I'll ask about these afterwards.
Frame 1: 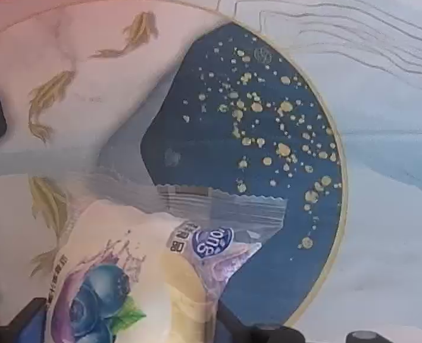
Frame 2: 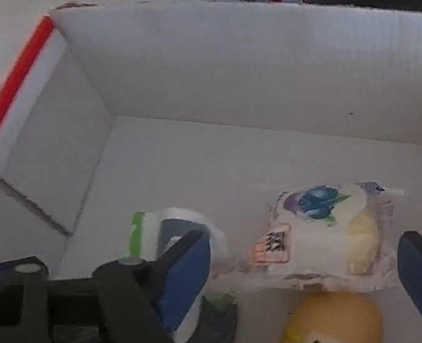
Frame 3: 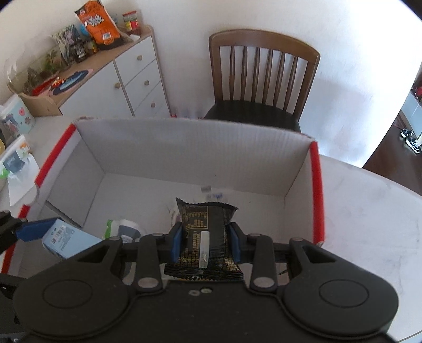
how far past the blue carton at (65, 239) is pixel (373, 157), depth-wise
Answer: 29.6 in.
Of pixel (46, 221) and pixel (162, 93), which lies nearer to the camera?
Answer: Pixel (46, 221).
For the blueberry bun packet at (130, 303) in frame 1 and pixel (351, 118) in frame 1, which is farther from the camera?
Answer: Pixel (351, 118) in frame 1.
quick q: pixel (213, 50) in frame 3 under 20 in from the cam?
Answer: No.
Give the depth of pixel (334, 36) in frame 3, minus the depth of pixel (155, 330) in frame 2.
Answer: 16.7 in.
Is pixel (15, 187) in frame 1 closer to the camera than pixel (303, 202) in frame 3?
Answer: No.
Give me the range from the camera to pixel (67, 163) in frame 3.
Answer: 7.8 in.
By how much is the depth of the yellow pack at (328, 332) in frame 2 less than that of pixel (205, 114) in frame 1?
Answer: 1.5 in.
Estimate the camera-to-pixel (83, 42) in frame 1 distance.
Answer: 10.1 in.
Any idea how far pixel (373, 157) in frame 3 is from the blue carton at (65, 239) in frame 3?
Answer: 55.0 in.
